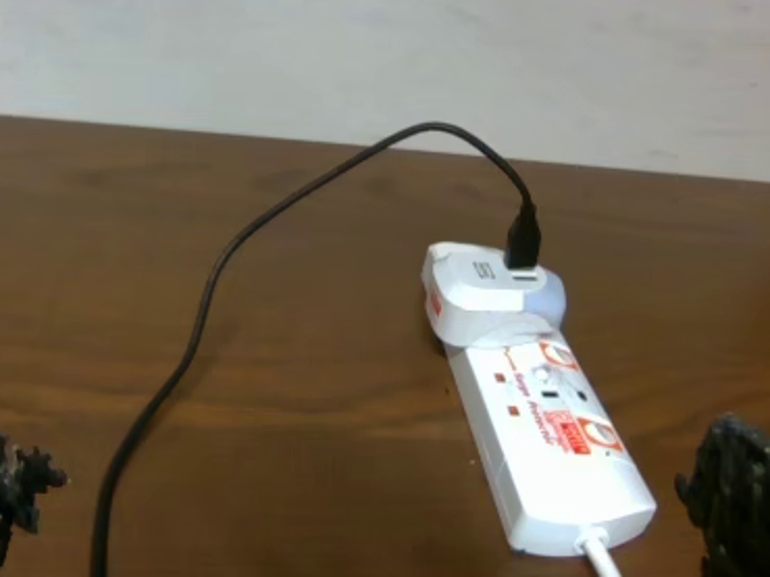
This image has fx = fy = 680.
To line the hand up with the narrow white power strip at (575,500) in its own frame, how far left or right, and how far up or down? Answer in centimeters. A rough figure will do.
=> Aligning the claw with the narrow white power strip at (575,500) in the gripper's own frame takes 10 centimeters right and 14 centimeters down.
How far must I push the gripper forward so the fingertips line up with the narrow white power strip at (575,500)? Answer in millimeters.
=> The narrow white power strip at (575,500) is 137 millimeters ahead.
